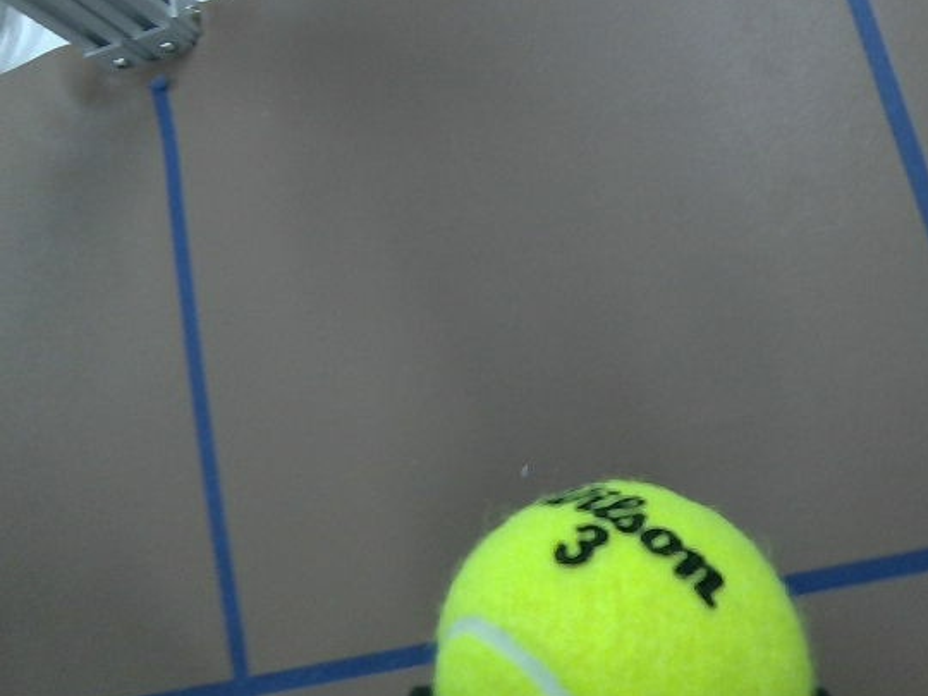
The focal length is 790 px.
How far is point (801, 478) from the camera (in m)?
0.388
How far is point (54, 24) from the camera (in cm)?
47.1
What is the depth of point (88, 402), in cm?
50.5
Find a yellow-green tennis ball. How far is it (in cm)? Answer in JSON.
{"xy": [616, 593], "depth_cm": 12.5}
